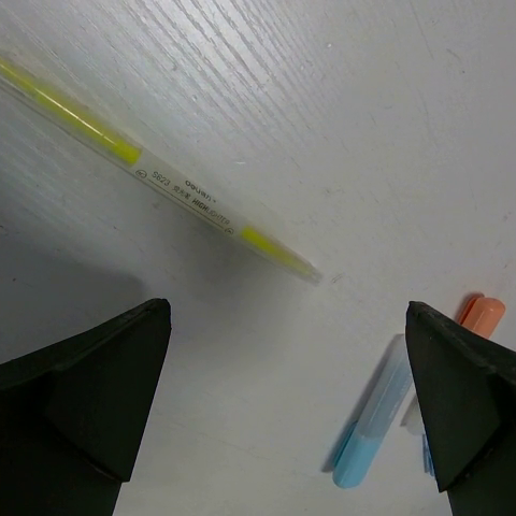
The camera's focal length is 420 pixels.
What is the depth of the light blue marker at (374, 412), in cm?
28.0
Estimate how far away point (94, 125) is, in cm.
13.5
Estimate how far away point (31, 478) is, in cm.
7.6
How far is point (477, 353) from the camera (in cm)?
9.5
